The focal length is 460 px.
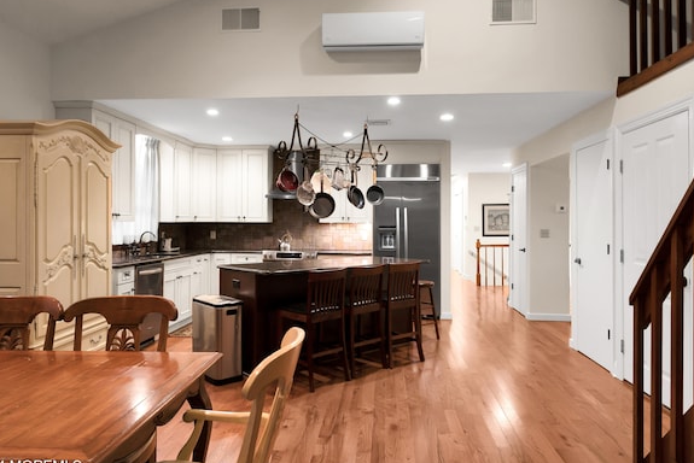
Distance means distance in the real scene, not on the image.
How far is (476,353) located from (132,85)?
4.27m

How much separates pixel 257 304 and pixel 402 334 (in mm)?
1428

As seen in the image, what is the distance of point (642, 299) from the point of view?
2021 millimetres

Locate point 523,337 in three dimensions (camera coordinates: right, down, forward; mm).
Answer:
(2070, 1241, 5417)

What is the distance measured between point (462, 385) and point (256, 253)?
12.7 feet

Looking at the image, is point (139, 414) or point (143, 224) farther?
point (143, 224)

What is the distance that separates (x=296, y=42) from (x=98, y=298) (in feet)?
10.00

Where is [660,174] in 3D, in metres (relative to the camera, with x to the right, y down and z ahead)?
(2.30, -0.42, 3.38)

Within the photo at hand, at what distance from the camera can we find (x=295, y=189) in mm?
4353

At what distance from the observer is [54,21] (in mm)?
4018

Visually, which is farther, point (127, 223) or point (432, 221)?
point (432, 221)

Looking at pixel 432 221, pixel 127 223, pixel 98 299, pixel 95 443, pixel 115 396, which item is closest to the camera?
pixel 95 443

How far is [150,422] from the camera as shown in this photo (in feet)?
4.39

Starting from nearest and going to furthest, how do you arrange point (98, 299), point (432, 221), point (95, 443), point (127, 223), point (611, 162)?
point (95, 443)
point (98, 299)
point (611, 162)
point (127, 223)
point (432, 221)

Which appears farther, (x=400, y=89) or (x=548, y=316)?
(x=548, y=316)

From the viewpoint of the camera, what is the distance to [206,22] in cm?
435

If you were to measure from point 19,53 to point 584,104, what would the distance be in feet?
16.9

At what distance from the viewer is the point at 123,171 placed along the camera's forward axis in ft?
16.3

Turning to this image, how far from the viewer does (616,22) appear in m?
4.10

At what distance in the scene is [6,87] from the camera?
385 cm

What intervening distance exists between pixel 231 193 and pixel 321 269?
11.4 ft

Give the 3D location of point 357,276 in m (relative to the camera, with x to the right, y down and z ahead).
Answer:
(0.09, 0.39, 3.99)

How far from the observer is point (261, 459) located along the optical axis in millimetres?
1422
